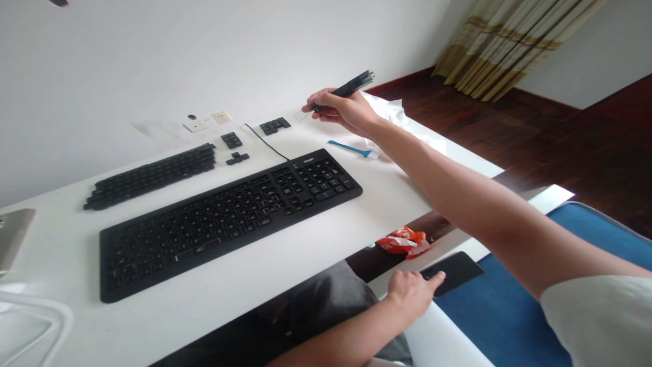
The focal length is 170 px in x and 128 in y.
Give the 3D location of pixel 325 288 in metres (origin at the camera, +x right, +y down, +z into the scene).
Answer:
(-0.002, 0.298, 0.362)

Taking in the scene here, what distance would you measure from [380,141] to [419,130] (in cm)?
14.4

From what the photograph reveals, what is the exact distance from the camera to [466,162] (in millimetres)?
330

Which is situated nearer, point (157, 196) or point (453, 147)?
point (157, 196)

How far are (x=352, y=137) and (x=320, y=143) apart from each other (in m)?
0.074

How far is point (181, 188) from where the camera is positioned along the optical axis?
0.312m

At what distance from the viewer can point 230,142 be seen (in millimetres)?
377

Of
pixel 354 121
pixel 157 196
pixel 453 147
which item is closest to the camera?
pixel 354 121

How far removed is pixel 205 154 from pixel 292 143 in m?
0.192

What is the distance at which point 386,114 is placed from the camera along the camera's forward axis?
40.8cm

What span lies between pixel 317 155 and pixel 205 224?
24.9cm

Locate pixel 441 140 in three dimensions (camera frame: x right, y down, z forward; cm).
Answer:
(23.9, -11.9, 35.6)

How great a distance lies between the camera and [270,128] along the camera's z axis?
0.394 meters

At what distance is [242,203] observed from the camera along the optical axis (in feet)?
0.938

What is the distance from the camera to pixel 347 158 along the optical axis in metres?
0.344

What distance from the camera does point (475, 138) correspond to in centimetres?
128.1

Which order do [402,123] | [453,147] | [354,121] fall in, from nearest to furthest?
[354,121]
[453,147]
[402,123]

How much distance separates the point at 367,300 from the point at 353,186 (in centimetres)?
34.4

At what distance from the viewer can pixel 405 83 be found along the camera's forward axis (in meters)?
1.784

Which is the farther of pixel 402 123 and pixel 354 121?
pixel 402 123

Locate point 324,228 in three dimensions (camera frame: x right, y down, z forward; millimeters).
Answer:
(-3, 93, 263)

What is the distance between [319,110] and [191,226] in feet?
1.145

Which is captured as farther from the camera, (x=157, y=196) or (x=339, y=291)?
(x=339, y=291)
